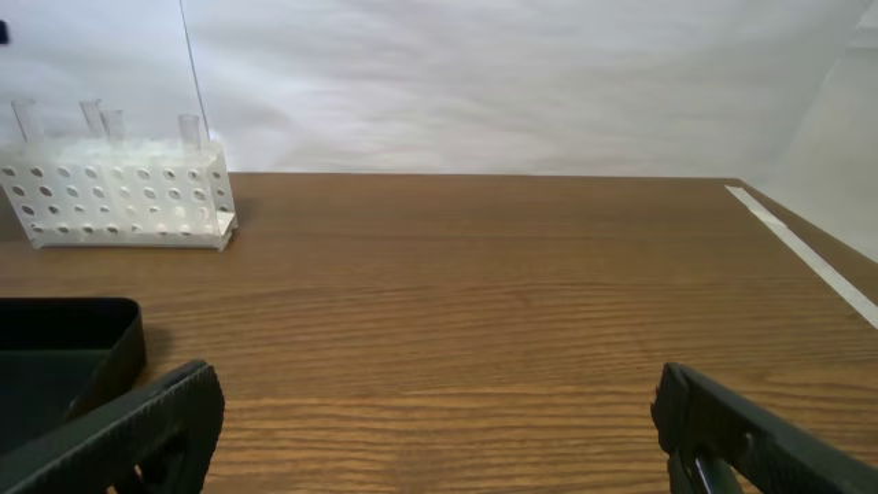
Question: Quick one: lateral offset from the jaws to the black rectangular tray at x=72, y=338? No need to be exact.
Answer: Left: 27 cm.

Question: hmm, the white perforated plastic rack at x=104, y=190... left of my hand or right?
Answer: Left.

Question: How far must the jaws travel forward to reach the level of the black rectangular tray? No need to be exact.
Answer: Approximately 18 cm.

